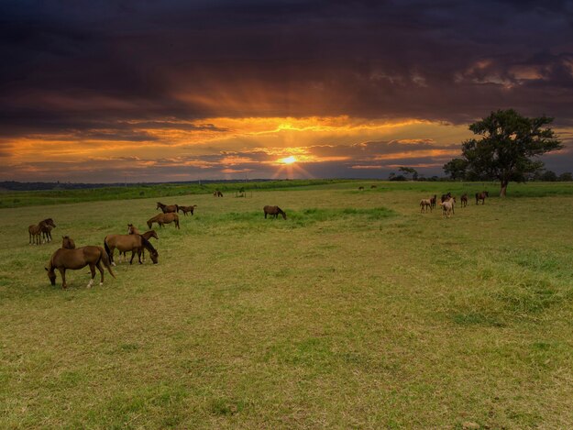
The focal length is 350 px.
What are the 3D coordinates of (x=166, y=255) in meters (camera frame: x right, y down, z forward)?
(-6.19, 2.09, 18.08)

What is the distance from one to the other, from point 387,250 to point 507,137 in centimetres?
4377

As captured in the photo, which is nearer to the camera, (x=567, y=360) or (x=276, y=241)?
(x=567, y=360)

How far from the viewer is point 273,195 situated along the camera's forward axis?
6963 centimetres

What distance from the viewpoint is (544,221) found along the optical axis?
85.0ft

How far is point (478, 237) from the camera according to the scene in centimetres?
2038

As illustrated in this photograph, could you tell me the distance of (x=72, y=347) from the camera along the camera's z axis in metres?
8.17

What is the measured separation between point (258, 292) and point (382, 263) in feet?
20.1

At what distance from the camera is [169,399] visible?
612cm

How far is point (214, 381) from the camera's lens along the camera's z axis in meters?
6.63

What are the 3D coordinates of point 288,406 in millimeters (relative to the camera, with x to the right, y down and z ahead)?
(29, 3205, 5862)

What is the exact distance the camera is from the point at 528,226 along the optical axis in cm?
2365

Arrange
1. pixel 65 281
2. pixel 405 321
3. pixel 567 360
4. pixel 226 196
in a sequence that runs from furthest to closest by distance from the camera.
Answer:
pixel 226 196, pixel 65 281, pixel 405 321, pixel 567 360

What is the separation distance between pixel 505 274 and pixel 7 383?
1408cm

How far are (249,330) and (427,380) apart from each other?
425 cm

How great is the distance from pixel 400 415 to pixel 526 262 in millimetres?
12001

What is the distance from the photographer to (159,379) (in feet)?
22.4

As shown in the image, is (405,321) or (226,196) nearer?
(405,321)

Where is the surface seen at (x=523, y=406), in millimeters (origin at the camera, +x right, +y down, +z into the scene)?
(3856, 3116, 5693)

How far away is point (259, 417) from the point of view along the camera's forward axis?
5.64 metres

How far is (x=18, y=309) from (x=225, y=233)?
14.1 m

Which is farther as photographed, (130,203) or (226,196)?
(226,196)

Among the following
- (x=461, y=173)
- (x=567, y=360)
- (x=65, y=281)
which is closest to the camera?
(x=567, y=360)
